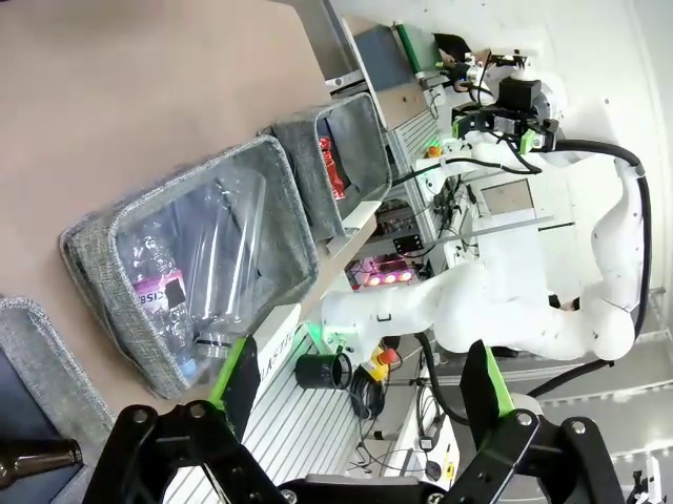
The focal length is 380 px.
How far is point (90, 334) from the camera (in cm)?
33.6
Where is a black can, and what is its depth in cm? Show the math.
Location: (317, 372)
Opposite edges: (296, 371), (351, 371)
Size in pixels = 351 - 296 = 55 px
True size ≈ 12.6 cm
Distance = focal length * true size / size in pixels = 380 * 12.6 / 55 = 87.1 cm
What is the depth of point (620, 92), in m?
2.158
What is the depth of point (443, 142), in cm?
238.3
